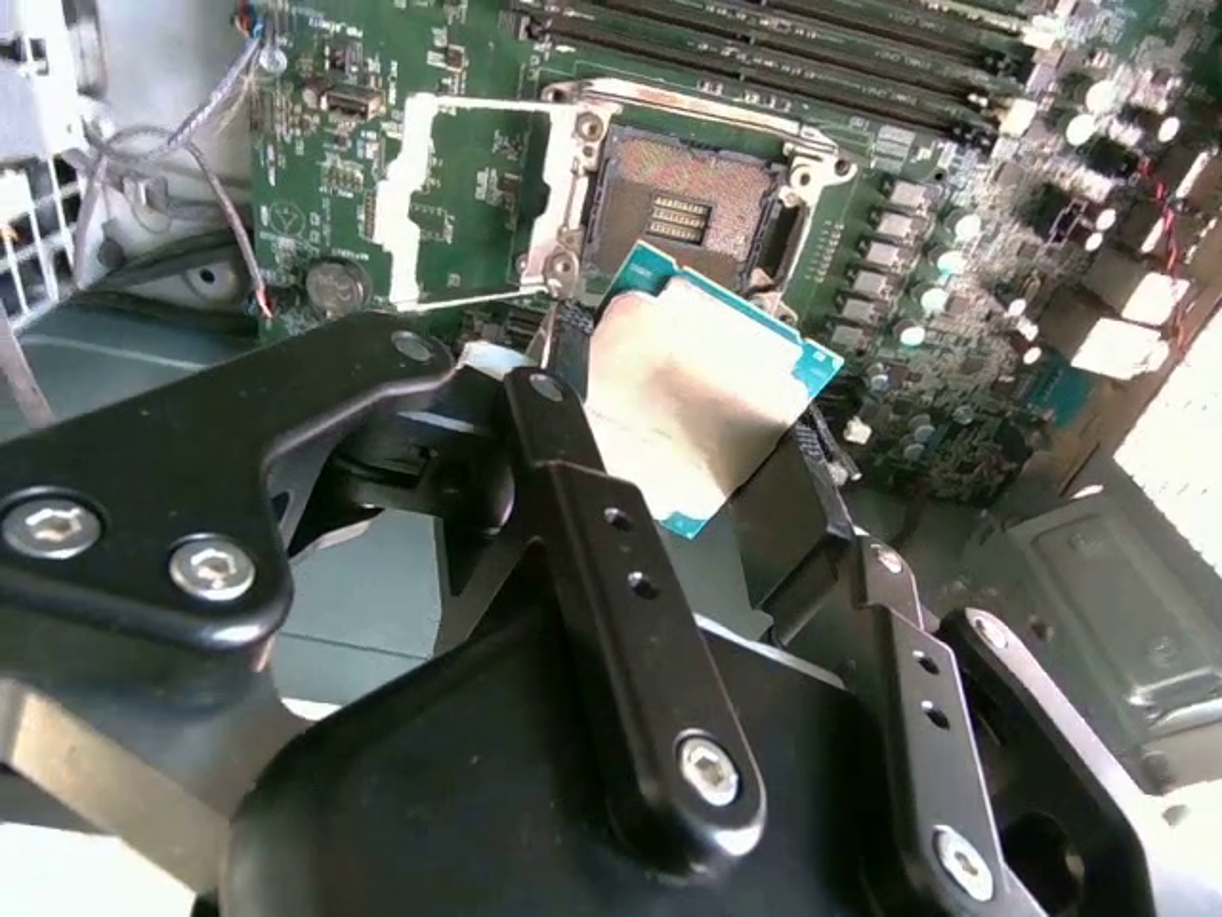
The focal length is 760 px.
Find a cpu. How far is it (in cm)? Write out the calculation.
Position in the image: (711, 369)
Opposite edges: (590, 344), (770, 452)
Apparent size = √((770 - 590)² + (452 - 344)²) = 210 px
Physical size ≈ 4.3 cm
Distance from the camera = focal length · physical size / apparent size = 760 · 4.3 / 210 = 15.6 cm
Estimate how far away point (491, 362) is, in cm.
12.5
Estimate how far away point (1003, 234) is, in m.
0.255
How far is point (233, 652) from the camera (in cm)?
6.0
